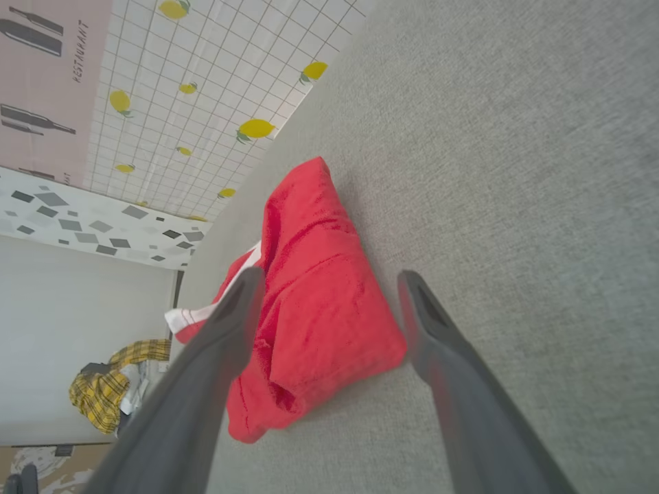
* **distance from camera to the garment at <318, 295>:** 19 cm
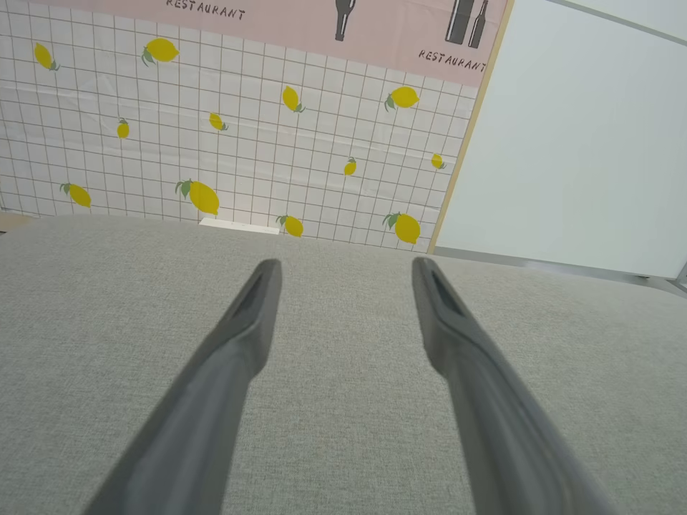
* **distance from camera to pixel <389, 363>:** 30 cm
